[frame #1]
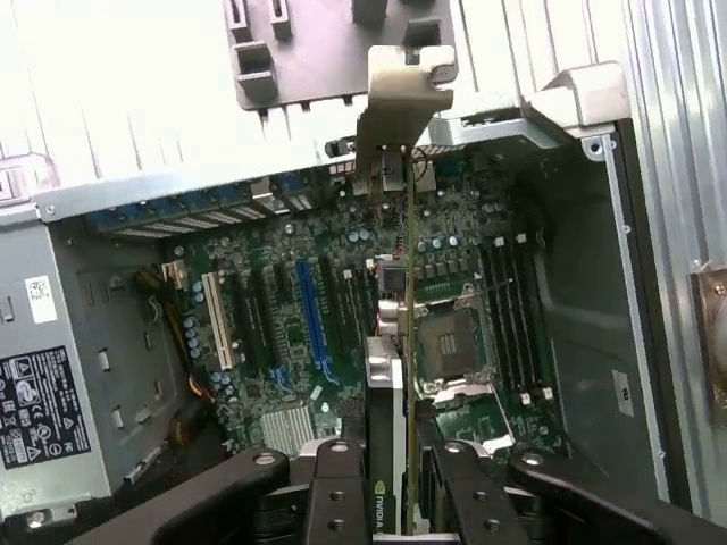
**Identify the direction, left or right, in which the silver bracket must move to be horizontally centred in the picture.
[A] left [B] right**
[A]

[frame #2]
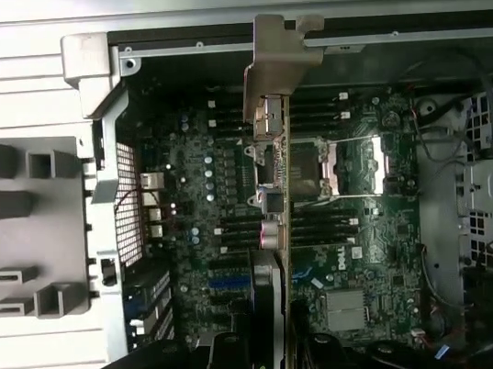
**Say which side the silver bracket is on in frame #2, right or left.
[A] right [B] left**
[B]

